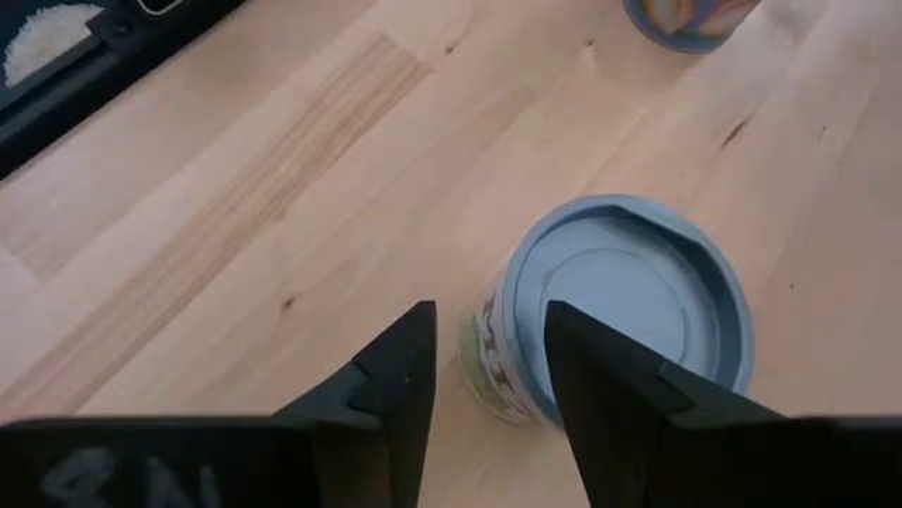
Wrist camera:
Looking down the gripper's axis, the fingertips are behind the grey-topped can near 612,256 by 2.1 cm.
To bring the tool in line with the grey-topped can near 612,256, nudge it right.
